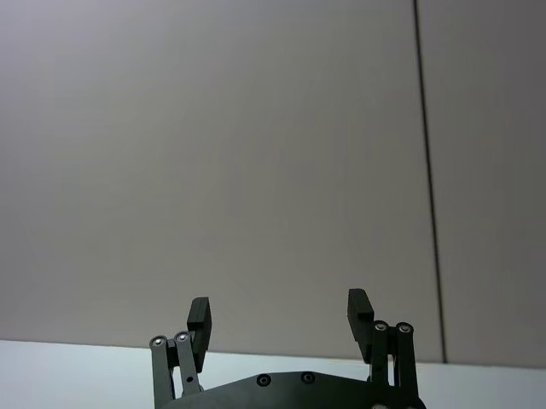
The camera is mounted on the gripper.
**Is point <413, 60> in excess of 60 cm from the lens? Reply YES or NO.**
NO

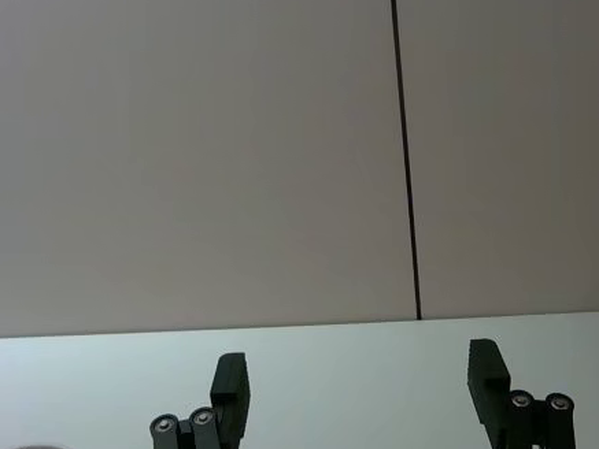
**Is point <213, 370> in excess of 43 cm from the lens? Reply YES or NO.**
YES

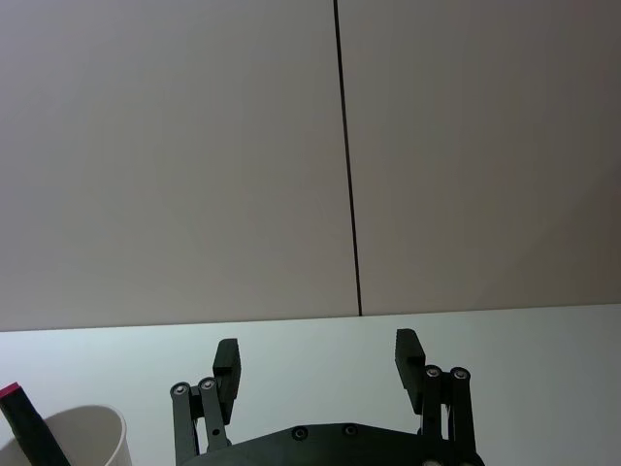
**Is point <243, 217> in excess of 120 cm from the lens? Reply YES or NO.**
NO

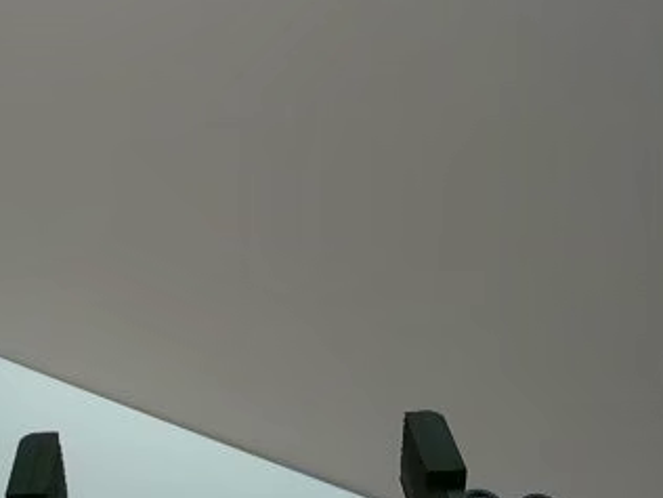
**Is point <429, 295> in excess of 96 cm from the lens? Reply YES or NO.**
NO

